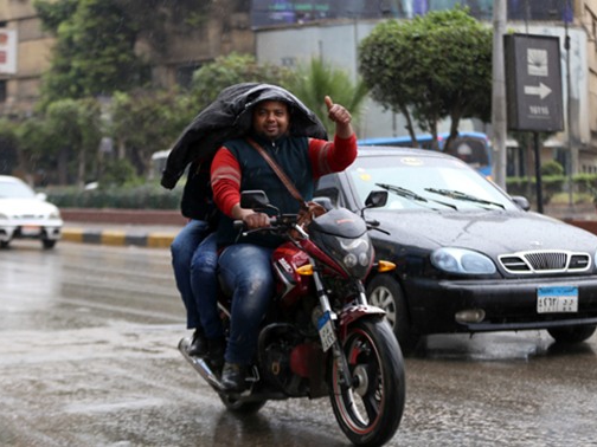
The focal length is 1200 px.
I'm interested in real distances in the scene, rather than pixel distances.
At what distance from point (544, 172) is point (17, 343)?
1341 inches

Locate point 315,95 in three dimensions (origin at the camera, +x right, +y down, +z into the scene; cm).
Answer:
(39, -292, 2734)

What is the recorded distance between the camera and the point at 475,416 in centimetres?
586

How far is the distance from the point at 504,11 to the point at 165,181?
14.6 meters

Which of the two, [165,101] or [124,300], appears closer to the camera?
[124,300]

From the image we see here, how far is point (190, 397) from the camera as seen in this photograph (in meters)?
6.62

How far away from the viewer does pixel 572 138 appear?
3507 cm

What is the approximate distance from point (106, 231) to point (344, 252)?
24046 millimetres

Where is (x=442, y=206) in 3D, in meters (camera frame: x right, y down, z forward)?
(1.05, -0.13, 8.80)

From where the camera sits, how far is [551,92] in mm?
19068

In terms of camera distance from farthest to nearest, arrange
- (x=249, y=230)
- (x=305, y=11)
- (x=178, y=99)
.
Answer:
(x=305, y=11) → (x=178, y=99) → (x=249, y=230)

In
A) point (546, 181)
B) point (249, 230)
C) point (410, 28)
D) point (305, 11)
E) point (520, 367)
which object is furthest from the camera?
point (305, 11)

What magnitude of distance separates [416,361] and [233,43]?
145 feet

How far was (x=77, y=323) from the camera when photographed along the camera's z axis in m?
10.5

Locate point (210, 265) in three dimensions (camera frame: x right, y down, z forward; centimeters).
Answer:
(-42, 20, 568)

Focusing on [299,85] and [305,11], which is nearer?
[299,85]

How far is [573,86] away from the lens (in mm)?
31177

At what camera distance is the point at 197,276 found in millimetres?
5705

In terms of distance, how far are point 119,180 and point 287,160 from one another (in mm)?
34395

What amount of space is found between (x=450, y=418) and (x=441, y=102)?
20.4m

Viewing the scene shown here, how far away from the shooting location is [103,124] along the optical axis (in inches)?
1742

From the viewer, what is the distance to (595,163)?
21521 mm

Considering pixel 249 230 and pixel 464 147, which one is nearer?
pixel 249 230
